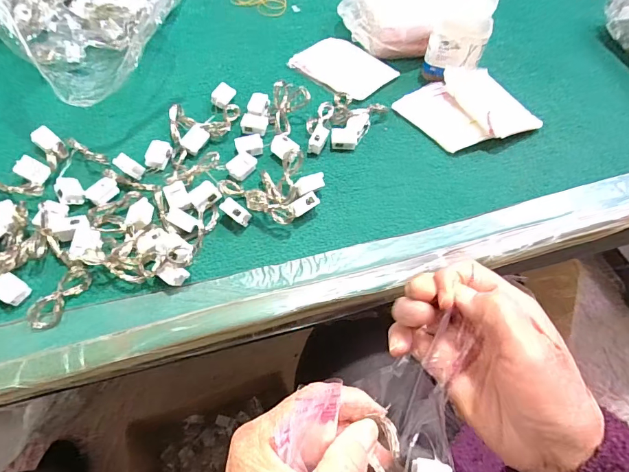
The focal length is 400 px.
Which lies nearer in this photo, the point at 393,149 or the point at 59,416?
the point at 393,149

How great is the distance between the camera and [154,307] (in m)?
0.339

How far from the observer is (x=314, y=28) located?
0.566 metres

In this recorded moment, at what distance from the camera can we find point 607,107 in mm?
475

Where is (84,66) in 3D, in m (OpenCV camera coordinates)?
(-0.280, -0.206, 0.487)

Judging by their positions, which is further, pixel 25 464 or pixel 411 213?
pixel 25 464

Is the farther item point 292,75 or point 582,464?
point 292,75

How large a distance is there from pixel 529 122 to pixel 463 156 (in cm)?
9.1

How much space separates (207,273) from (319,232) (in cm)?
10.9

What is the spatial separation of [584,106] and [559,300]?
1.498 ft

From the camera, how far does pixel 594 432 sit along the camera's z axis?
19.7cm

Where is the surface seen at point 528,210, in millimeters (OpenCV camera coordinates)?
(211, -25, 396)

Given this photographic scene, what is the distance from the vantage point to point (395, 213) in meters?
0.392

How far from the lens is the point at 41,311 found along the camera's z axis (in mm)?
326

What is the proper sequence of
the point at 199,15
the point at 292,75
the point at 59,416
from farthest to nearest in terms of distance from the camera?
the point at 59,416
the point at 199,15
the point at 292,75

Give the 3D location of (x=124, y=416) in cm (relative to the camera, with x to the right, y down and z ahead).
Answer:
(-38.6, 36.8, 81.5)

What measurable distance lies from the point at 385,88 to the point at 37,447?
0.909m

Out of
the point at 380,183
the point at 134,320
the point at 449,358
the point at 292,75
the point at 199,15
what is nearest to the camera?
the point at 449,358

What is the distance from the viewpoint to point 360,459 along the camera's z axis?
0.202m

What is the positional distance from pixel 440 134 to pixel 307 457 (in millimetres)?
362

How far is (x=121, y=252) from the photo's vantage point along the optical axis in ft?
1.130

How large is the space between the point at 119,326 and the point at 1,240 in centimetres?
13.9

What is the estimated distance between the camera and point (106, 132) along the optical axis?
0.448m
